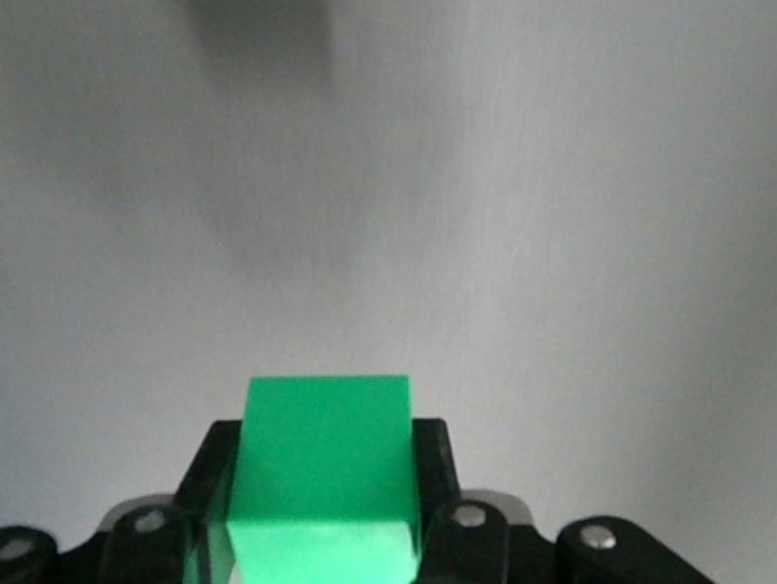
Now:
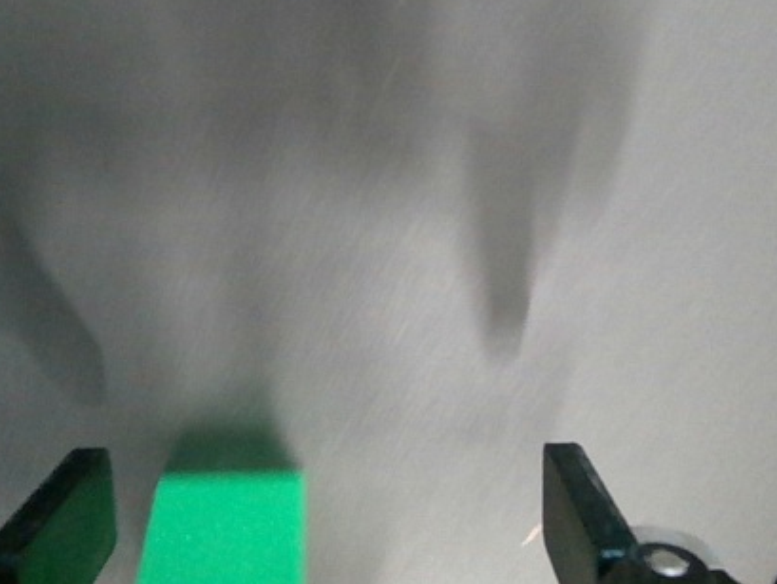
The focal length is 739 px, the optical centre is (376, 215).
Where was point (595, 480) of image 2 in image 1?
on the gripper
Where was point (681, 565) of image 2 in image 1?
on the gripper
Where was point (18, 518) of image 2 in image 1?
on the gripper
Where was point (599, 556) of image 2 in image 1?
on the gripper
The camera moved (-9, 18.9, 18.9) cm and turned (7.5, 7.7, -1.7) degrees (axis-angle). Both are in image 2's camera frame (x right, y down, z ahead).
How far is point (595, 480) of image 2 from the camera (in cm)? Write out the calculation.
In image 1: it moves with the camera, so can't triangulate
Estimated depth ≈ 13.2 cm
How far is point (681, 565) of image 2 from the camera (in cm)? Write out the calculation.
In image 1: it moves with the camera, so can't triangulate
Estimated depth ≈ 10.3 cm
